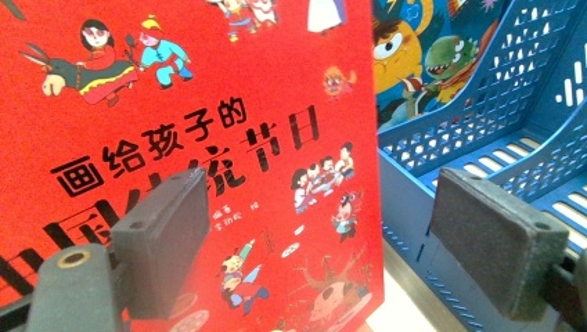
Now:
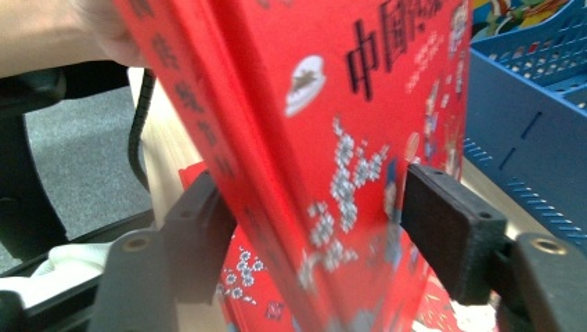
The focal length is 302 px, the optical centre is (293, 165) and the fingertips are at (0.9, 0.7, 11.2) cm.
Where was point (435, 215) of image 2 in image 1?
out of view
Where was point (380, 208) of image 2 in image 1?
out of view
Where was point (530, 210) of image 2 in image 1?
[458, 315]
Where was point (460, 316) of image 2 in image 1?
out of view
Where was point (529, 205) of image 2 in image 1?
[455, 309]
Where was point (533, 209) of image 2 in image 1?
[460, 315]
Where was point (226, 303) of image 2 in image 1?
out of view
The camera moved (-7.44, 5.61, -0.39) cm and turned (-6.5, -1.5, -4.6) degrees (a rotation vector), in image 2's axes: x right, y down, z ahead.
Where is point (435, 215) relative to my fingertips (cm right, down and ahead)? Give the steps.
Same point in image 1: out of view, so can't triangulate
Depth by eye ≈ 8.2 cm
Right of the camera = (x − centre x) × depth / focal length = (435 − 293) × 8.2 / 302 = 3.9 cm
Down from the camera = (y − centre y) × depth / focal length = (215 − 165) × 8.2 / 302 = 1.4 cm
Offset = (right, down, depth) − fingertips = (3.9, 1.4, 8.2) − (0.9, 0.7, 11.2) = (3.0, 0.7, -3.0) cm
Between the fingers? maybe
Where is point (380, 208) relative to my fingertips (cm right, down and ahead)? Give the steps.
Same point in image 1: out of view, so can't triangulate
Depth by eye ≈ 9.9 cm
Right of the camera = (x − centre x) × depth / focal length = (380 − 293) × 9.9 / 302 = 2.9 cm
Down from the camera = (y − centre y) × depth / focal length = (208 − 165) × 9.9 / 302 = 1.4 cm
Offset = (right, down, depth) − fingertips = (2.9, 1.4, 9.9) − (0.9, 0.7, 11.2) = (2.0, 0.7, -1.3) cm
Between the fingers? yes
